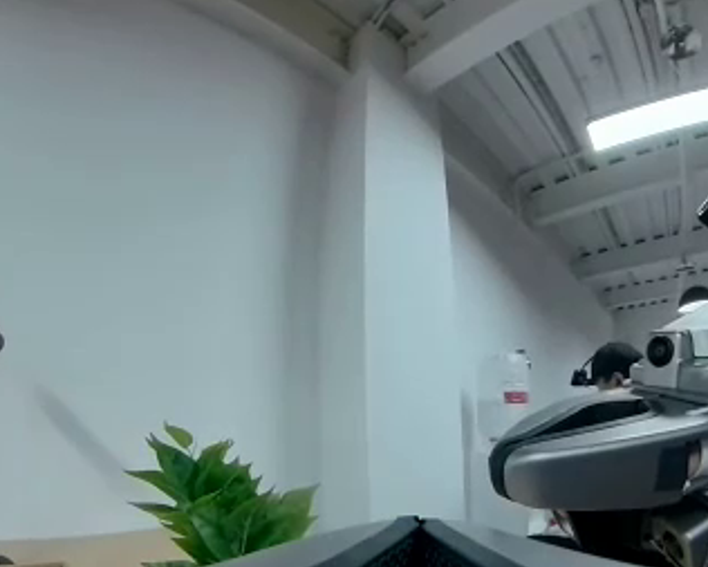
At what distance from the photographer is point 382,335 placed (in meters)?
1.074

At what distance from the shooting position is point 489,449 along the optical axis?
51.25 inches

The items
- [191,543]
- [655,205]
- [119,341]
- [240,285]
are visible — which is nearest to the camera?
[191,543]

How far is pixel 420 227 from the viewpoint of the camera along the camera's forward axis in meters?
1.368

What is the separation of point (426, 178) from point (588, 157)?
6.410ft

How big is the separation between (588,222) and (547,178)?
42.95 inches

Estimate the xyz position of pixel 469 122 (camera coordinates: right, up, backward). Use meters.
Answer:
(0.764, 1.163, -2.276)

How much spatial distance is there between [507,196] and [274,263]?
212.6cm

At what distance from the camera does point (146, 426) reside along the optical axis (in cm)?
76.9

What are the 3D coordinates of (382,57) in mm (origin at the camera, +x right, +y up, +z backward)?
(101, 1096, -1560)

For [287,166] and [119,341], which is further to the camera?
[287,166]

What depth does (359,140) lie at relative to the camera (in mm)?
1336

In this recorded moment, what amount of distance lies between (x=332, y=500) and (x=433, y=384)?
54.5 centimetres

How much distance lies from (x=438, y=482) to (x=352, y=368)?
0.535 metres

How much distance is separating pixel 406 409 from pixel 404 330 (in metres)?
0.271

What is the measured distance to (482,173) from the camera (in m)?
2.332

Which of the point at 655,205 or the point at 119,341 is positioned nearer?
the point at 119,341

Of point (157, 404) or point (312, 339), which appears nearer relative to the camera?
point (157, 404)

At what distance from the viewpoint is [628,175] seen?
7.520 ft

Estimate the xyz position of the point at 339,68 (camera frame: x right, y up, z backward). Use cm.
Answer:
(-8.9, 99.0, -151.3)

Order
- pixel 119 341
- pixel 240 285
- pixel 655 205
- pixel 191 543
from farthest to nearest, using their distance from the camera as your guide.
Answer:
1. pixel 655 205
2. pixel 240 285
3. pixel 119 341
4. pixel 191 543

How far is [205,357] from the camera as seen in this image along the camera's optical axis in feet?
3.046

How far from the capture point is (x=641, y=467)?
0.241ft
